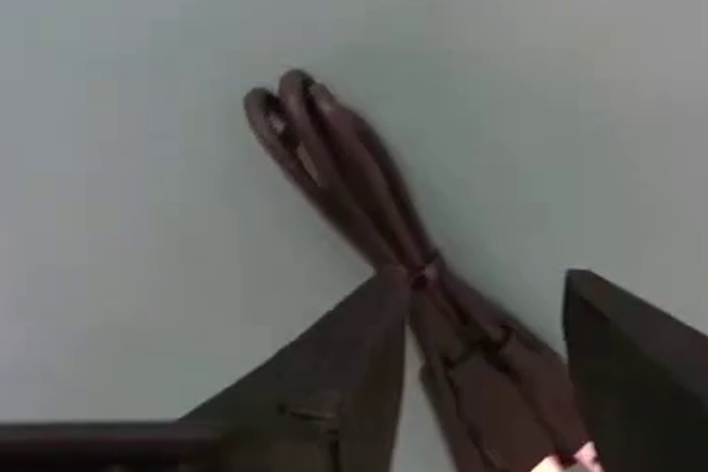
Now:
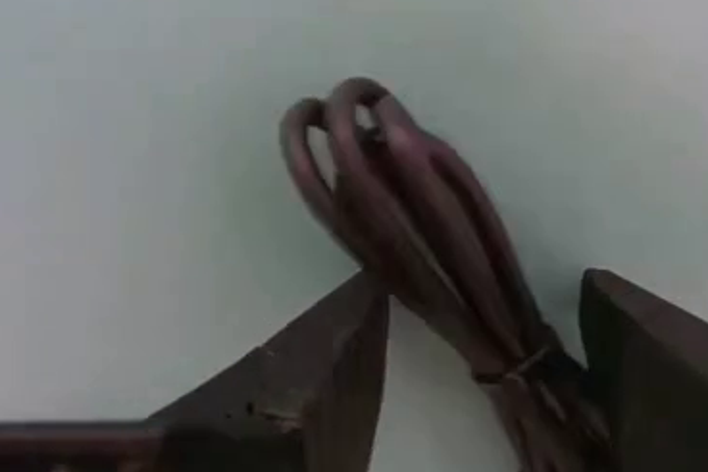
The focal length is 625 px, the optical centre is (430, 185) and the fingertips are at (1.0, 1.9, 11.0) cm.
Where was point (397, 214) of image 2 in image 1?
[328, 162]
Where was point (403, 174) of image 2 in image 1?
[327, 127]
